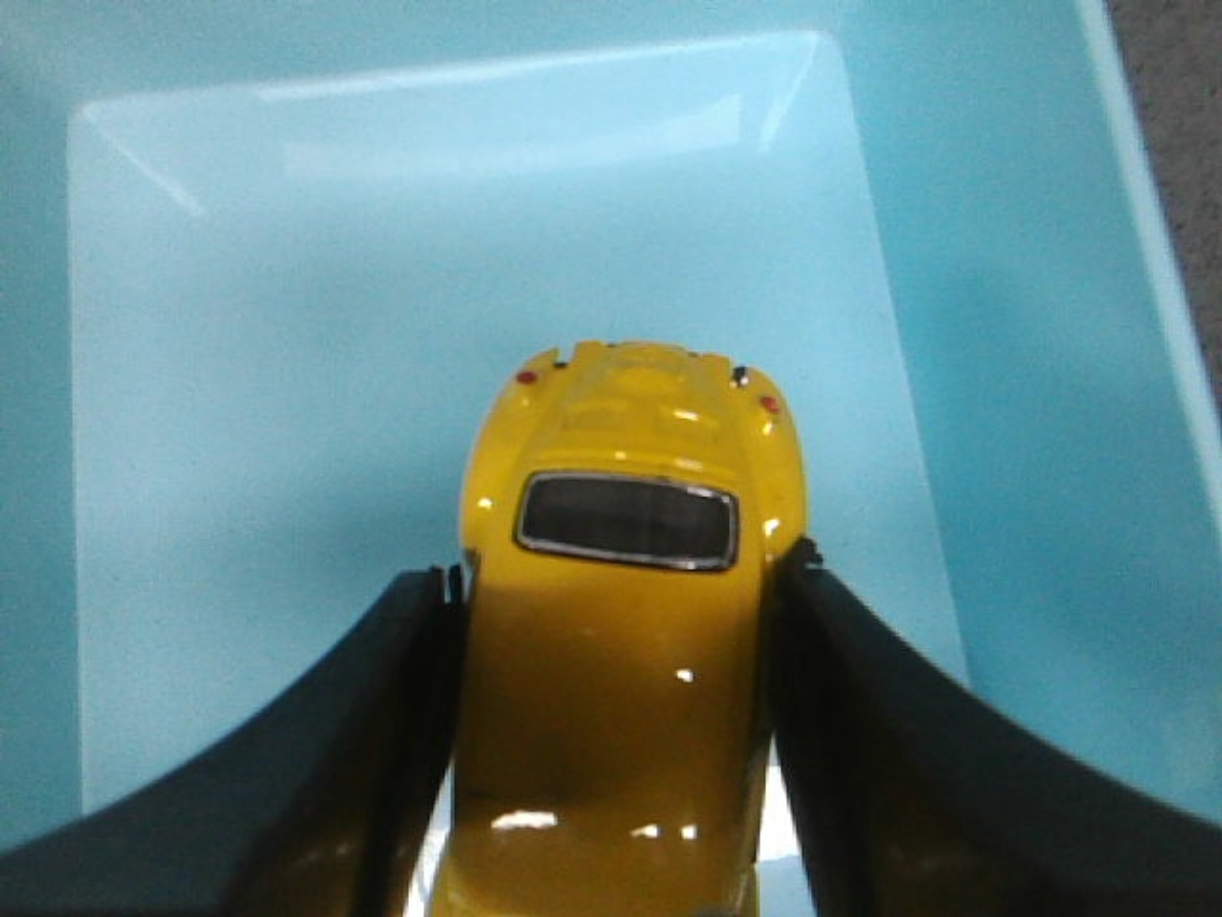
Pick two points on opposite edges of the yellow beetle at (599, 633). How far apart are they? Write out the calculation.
Physical size ~ 3.5 cm
Edges: (472, 624), (759, 646)
Size in the image = sqrt((759 - 472)**2 + (646 - 624)**2) = 288 px
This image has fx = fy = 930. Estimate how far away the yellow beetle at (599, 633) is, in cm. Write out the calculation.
Distance = focal length * physical size / size in the image = 930 * 3.5 / 288 = 11.3 cm
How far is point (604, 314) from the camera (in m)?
0.26
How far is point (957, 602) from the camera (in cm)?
24.6
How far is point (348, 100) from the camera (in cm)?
26.8
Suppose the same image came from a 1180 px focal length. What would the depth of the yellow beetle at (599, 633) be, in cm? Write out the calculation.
Distance = focal length * physical size / size in the image = 1180 * 3.5 / 288 = 14.3 cm
